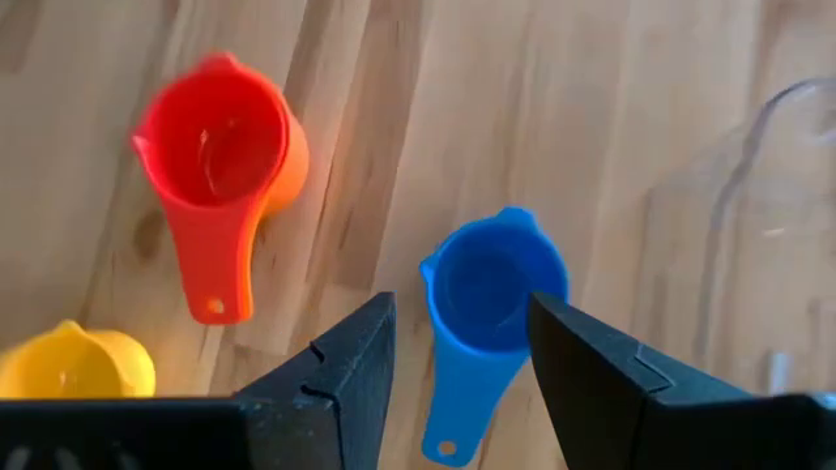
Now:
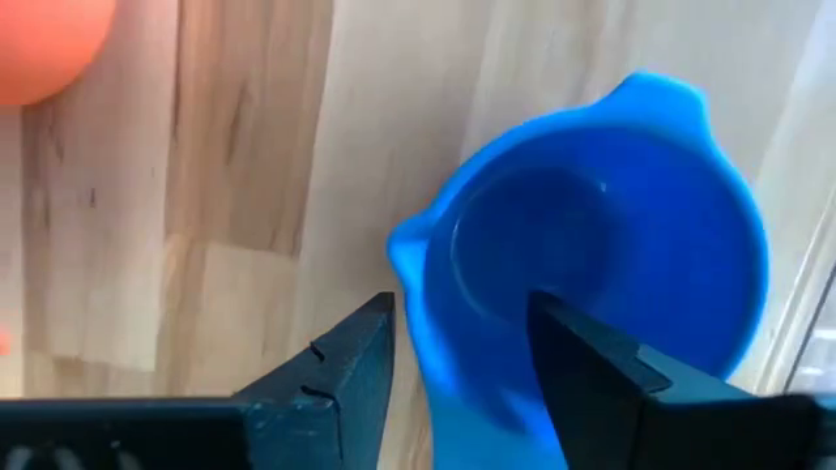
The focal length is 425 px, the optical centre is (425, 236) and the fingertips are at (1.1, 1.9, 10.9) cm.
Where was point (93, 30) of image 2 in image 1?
[295, 188]
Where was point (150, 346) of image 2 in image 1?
[286, 341]
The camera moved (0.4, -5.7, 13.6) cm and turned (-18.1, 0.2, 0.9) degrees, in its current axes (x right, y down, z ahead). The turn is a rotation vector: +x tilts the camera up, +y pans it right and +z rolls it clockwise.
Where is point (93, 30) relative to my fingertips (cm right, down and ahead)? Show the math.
In image 1: (295, 188)
Lens distortion: small
Corrected for the turn = (295, 188) rotated by (18.1, -0.2, -0.9) degrees = (279, 44)
Parallax in x = 279 - 93 = 186 px
Pixels from centre = 279 - 425 = -146 px
Depth = (focal length × move right - pixels from centre × move ahead) / parallax = (425 × 0.4 - (-146) × 13.6) / 186 = (170 - (-1985.6)) / 186 = 2155.6 / 186 = 11.6 cm
Right of the camera ≈ -9.2 cm
Down from the camera ≈ -5.7 cm
From the fingertips = (right, down, depth) - fingertips = (-9.2, -5.7, 11.6) - (1.1, 1.9, 10.9) = (-10.3, -7.6, 0.7) cm
Between the fingers? no
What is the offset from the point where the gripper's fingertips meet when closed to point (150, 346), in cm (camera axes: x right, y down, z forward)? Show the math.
In image 1: (286, 341)
Lens distortion: small
Corrected for the turn = (286, 341) rotated by (18.1, -0.2, -0.9) degrees = (289, 207)
Parallax in x = 289 - 150 = 139 px
Pixels from centre = 289 - 425 = -136 px
Depth = (focal length × move right - pixels from centre × move ahead) / parallax = (425 × 0.4 - (-136) × 13.6) / 139 = (170 - (-1849.6)) / 139 = 2019.6 / 139 = 14.5 cm
Right of the camera = (x - centre x) × depth / focal length = (150 - 425) × 14.5 / 425 = -9.4 cm
Down from the camera = (y - centre y) × depth / focal length = (346 - 236) × 14.5 / 425 = 3.8 cm
From the fingertips = (right, down, depth) - fingertips = (-9.4, 3.8, 14.5) - (1.1, 1.9, 10.9) = (-10.5, 1.9, 3.6) cm
Between the fingers? no
